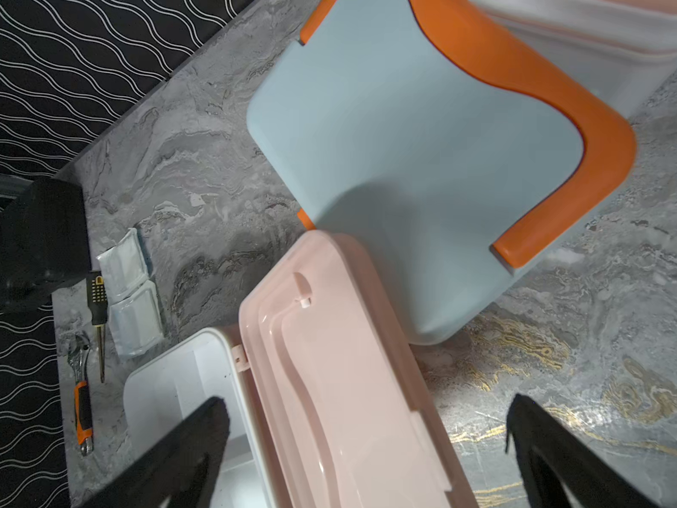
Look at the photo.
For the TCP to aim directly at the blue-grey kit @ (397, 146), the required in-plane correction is 0.01 m right and 0.06 m up.
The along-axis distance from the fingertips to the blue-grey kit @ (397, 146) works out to 0.12 m.
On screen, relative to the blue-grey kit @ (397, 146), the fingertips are lower.
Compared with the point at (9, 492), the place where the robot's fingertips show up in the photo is higher.
